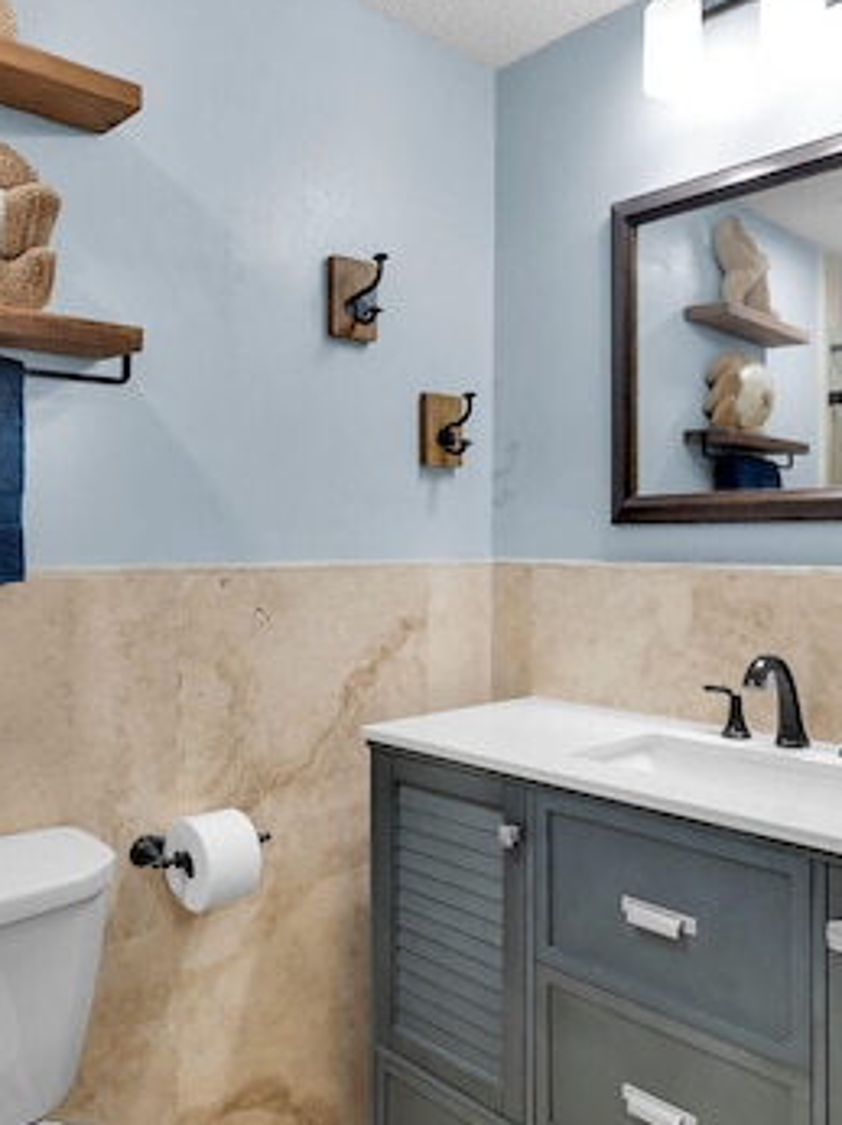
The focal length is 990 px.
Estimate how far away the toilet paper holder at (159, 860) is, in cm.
168.0
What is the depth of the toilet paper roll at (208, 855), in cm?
166.0
